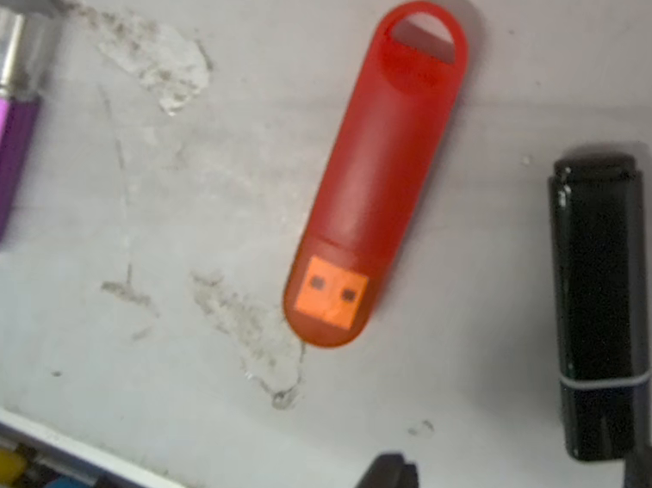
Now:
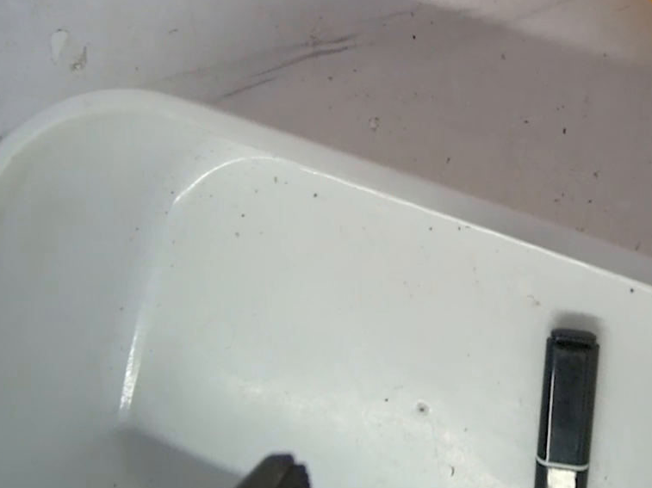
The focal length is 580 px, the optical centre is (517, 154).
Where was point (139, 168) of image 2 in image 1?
out of view
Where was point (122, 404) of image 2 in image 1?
out of view
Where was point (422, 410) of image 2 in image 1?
out of view
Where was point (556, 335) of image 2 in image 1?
out of view
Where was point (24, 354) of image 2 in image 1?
out of view
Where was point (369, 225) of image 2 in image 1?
out of view
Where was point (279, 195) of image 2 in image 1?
out of view
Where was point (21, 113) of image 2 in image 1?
out of view
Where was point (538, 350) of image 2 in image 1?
out of view
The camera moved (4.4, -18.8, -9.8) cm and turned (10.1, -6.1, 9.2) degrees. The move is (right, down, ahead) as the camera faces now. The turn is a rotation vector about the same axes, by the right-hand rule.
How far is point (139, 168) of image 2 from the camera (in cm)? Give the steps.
Same point in image 1: out of view, so can't triangulate
Depth ≈ 19.7 cm
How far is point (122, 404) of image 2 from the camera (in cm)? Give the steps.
Same point in image 1: out of view, so can't triangulate
Depth ≈ 21.4 cm
